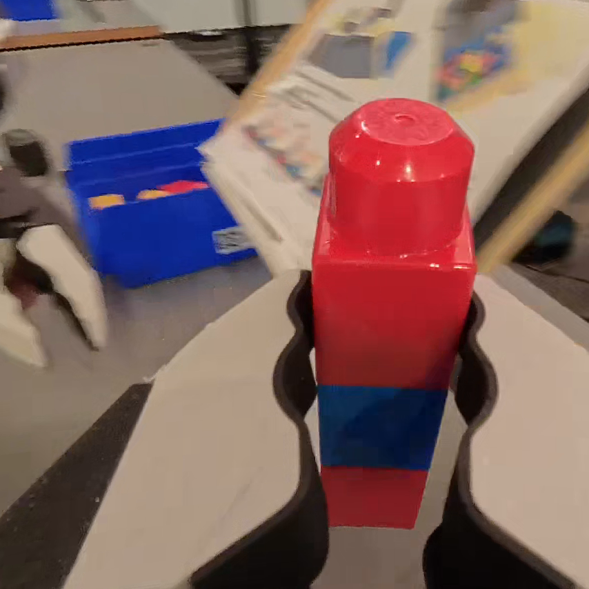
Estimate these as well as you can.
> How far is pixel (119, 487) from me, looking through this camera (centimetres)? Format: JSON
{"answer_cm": 7.7}
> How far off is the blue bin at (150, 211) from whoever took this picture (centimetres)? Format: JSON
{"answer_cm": 60.1}
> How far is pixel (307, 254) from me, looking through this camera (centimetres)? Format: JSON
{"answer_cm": 32.5}
